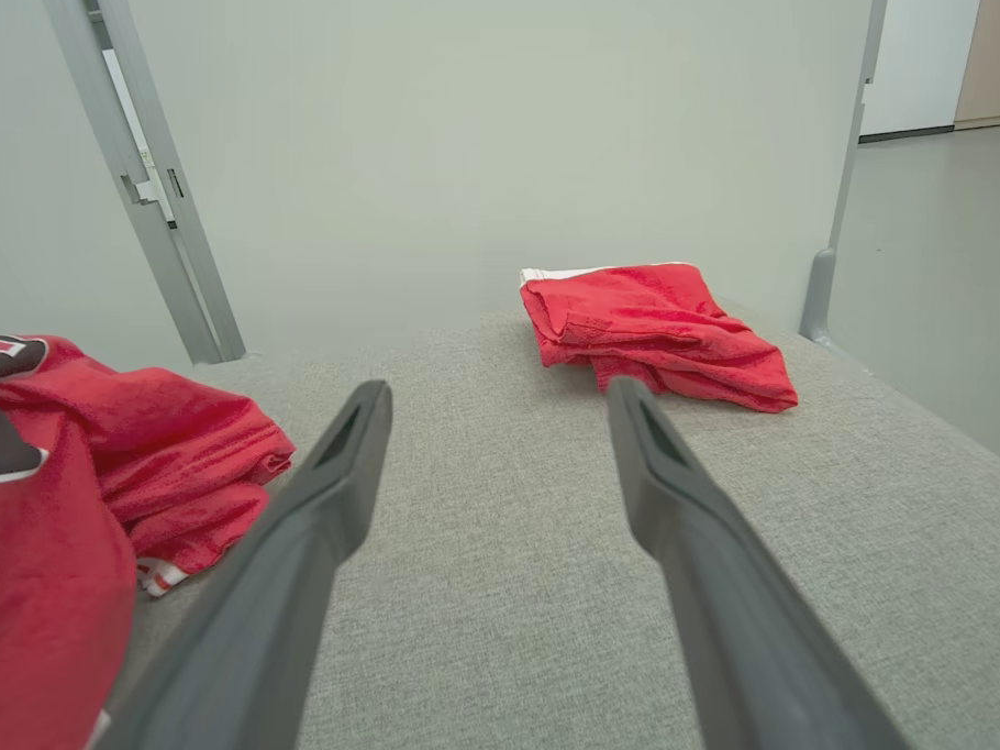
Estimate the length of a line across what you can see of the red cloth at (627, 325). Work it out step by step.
Actual span ≈ 15.7 cm
Edge pixels: (529, 313), (768, 343)
Apparent span = √((768 − 529)² + (343 − 313)²) = 241 px
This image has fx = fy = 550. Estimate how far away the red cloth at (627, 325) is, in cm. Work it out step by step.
Distance from the camera = focal length × actual span / apparent span = 550 × 15.7 / 241 = 35.8 cm
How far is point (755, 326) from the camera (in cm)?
44.6
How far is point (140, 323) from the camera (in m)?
0.728
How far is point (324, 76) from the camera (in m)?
0.648
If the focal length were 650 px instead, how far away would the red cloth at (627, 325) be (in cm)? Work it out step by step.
Distance from the camera = focal length × actual span / apparent span = 650 × 15.7 / 241 = 42.3 cm
